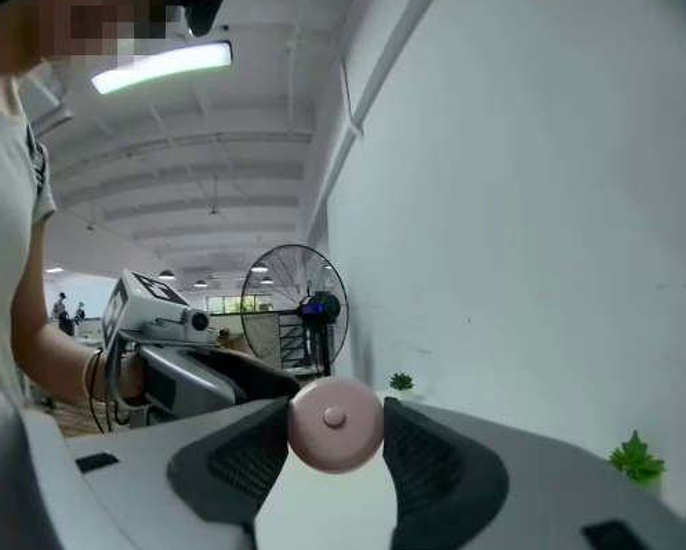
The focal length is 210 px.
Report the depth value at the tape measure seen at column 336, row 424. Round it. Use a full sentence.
The range from the camera to the tape measure seen at column 336, row 424 is 10 cm.
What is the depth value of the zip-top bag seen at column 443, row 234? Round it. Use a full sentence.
I can't tell, because I don't see any zip-top bag.
